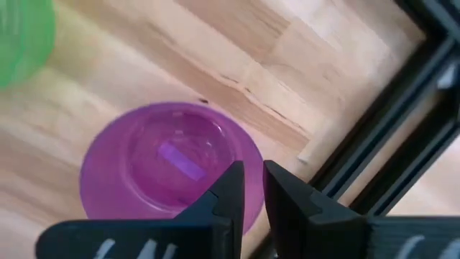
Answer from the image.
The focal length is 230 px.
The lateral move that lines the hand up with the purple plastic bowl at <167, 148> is 7cm left.
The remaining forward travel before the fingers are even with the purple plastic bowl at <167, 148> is 8cm.
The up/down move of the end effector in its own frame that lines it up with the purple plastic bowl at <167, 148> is 3cm down.
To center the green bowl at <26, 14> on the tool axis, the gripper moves 15cm left and 7cm up.
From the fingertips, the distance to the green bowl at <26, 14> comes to 18cm.
